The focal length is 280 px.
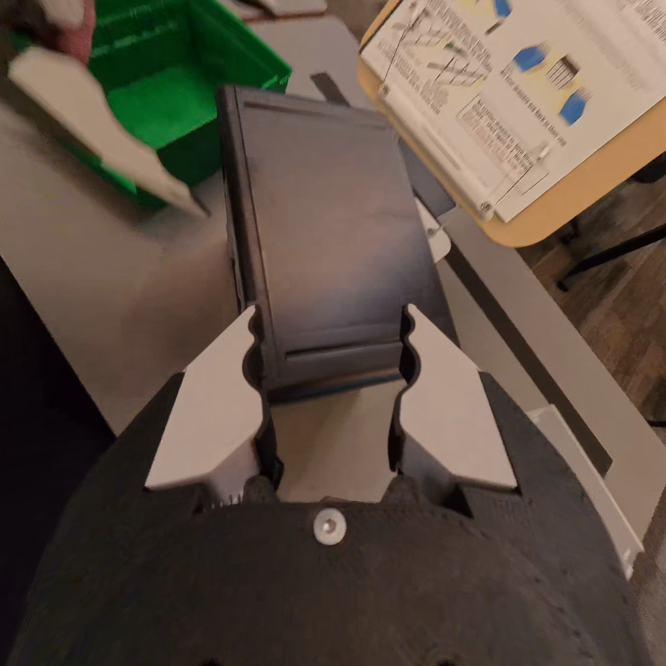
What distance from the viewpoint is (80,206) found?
1.215 ft

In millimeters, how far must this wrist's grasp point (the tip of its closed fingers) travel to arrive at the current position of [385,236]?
111

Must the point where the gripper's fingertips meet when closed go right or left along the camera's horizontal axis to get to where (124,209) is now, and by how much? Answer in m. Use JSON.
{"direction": "left", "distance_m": 0.288}

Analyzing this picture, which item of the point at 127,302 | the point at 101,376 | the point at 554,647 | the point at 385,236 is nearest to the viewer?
the point at 554,647

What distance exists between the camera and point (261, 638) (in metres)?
0.04

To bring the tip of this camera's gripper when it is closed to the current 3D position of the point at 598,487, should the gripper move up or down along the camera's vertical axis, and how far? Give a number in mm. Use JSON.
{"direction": "down", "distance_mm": 222}

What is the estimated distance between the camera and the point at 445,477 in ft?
0.21

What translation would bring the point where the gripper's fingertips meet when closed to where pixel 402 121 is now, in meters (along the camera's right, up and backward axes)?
(0.086, 0.248, -0.195)

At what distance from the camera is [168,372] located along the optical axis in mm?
349

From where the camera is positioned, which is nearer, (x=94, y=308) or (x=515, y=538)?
(x=515, y=538)

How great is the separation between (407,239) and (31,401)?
42.7 cm

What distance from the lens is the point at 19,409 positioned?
300mm

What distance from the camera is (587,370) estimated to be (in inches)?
22.44

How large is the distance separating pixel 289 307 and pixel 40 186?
426 millimetres

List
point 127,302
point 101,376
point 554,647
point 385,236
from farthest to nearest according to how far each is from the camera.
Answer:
1. point 127,302
2. point 101,376
3. point 385,236
4. point 554,647

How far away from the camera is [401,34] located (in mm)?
338

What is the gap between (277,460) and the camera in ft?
1.17

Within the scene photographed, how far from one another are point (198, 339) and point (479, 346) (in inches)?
18.22

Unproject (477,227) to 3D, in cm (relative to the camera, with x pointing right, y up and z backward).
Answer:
(30.4, 22.3, -58.9)

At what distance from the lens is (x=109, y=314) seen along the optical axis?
1.136 ft

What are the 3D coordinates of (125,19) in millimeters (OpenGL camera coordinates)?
(-287, 434, -387)

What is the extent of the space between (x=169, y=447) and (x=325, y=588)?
0.152 feet

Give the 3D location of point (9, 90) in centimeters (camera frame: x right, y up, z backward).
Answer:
(-14.5, 10.9, -12.5)

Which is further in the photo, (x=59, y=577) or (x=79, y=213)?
(x=79, y=213)

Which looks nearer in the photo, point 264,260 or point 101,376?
point 264,260

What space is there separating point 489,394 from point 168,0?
665mm

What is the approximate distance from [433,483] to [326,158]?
25.0 cm
